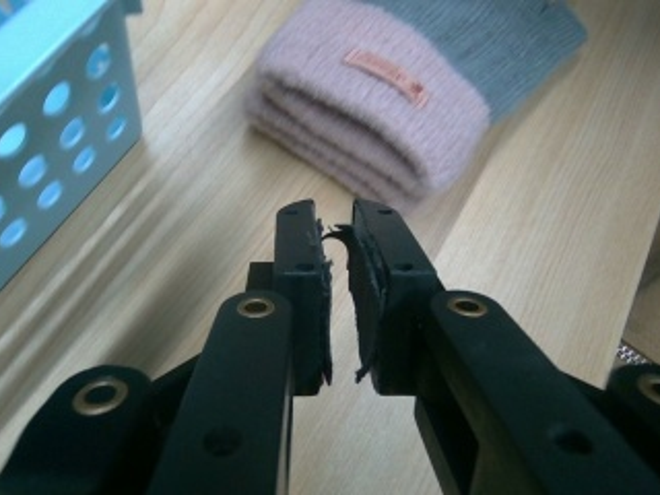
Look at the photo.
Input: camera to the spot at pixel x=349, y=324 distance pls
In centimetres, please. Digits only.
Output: 16.2
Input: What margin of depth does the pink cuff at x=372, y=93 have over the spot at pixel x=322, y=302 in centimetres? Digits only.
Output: 6.5
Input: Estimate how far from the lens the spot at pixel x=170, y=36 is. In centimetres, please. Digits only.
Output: 18.3
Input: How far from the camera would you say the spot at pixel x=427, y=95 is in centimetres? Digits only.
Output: 16.0
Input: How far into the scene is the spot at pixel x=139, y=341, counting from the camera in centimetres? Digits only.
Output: 14.2
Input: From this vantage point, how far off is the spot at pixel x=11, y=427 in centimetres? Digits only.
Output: 12.6
